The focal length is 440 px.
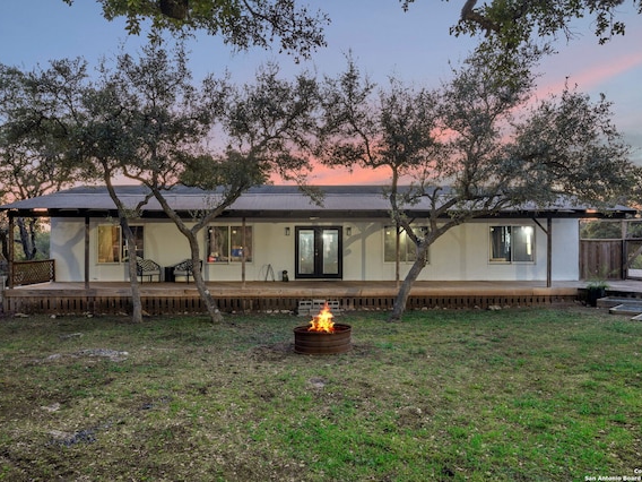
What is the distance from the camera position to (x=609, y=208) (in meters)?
11.1

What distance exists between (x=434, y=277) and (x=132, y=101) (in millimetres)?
9524

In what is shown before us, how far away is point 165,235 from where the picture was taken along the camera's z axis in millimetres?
13028

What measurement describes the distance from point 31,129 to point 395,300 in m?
8.60

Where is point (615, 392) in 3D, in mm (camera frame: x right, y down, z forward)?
(3208, 1644, 4828)

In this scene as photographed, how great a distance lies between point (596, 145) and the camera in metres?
8.58

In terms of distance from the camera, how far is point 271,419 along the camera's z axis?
4.14m

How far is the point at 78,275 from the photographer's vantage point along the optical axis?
42.4ft

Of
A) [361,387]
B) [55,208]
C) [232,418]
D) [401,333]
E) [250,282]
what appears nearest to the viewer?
[232,418]

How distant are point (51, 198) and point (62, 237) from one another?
113 centimetres

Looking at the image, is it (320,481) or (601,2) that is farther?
(601,2)

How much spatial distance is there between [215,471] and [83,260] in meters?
11.6

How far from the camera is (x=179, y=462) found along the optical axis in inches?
130

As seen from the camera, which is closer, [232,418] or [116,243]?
[232,418]

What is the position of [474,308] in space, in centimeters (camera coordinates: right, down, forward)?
(400, 176, 1156)

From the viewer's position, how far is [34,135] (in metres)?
8.54

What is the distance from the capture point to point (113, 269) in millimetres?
13008

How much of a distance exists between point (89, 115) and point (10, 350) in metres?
4.28

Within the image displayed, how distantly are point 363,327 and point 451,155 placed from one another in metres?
4.03

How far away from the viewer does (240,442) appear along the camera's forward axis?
11.9 ft

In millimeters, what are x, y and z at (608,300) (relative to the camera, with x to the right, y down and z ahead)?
(7208, 1487, 11104)

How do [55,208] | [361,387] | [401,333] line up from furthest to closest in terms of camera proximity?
[55,208] → [401,333] → [361,387]

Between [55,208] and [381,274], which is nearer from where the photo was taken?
[55,208]
